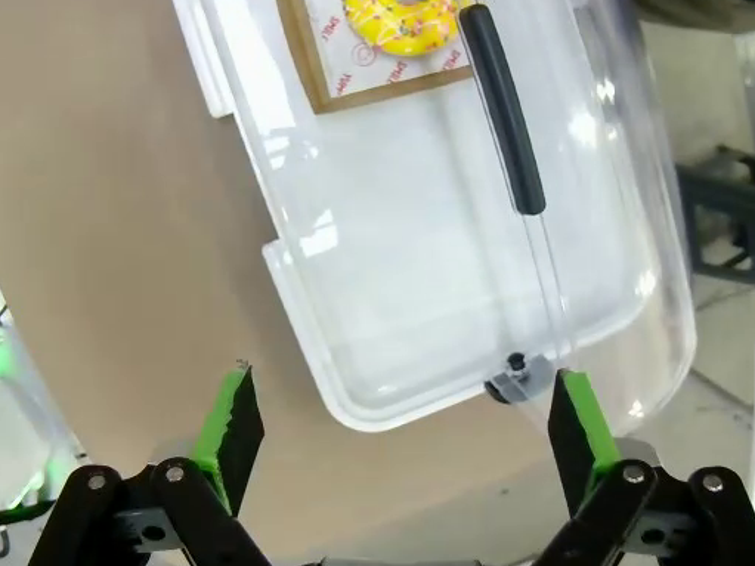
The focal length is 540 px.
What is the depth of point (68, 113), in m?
0.366
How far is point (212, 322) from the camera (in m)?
0.413
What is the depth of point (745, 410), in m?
0.650
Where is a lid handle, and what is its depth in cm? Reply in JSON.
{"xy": [488, 53], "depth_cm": 20.8}
